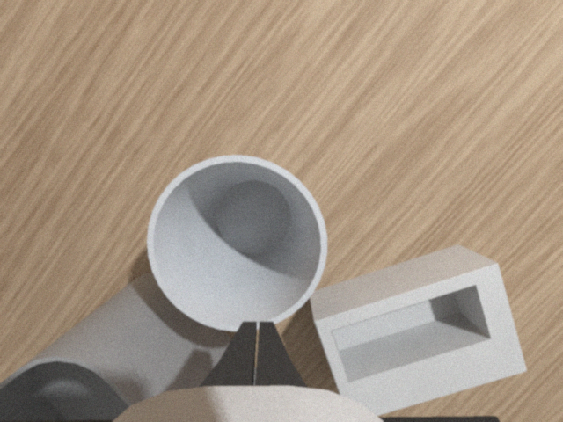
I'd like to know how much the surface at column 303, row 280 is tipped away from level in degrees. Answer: 82
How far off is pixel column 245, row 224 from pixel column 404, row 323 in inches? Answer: 5
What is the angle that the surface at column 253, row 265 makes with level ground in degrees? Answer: 82
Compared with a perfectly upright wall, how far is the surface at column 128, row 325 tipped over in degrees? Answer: 0
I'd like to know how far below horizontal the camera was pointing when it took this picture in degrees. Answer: 82
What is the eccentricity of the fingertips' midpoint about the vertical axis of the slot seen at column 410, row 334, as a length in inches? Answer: 4
